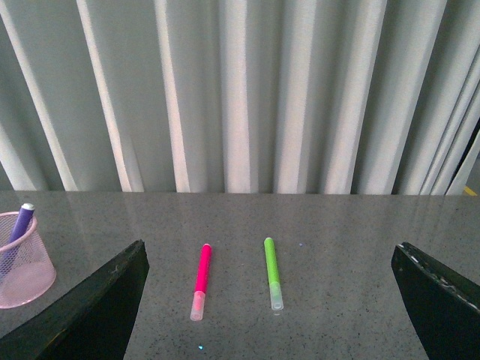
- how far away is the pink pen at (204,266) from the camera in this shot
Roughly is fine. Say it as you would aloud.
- Forty-five centimetres
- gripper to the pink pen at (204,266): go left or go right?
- Left
